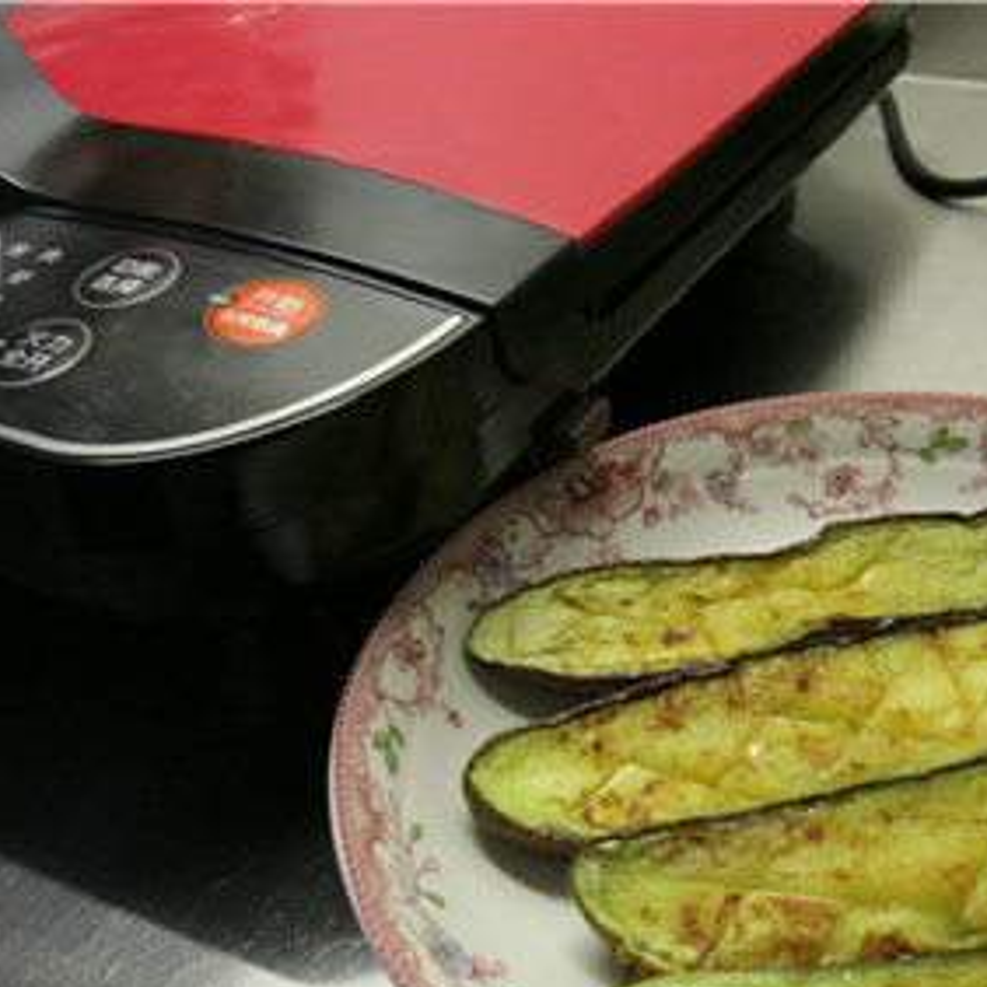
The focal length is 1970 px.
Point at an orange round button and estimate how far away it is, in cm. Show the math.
Location: (264, 313)
Edges: (208, 323), (327, 302)
Span in the image = √((327 − 208)² + (323 − 302)²) = 121 px
Actual span ≈ 2.3 cm
Depth = focal length × actual span ÷ span in the image = 1970 × 2.3 ÷ 121 = 37.4 cm
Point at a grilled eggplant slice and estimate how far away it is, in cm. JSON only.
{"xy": [929, 544], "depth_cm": 41.4}
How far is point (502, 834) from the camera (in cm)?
36.2
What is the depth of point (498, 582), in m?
0.414
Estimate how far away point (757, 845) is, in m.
0.348
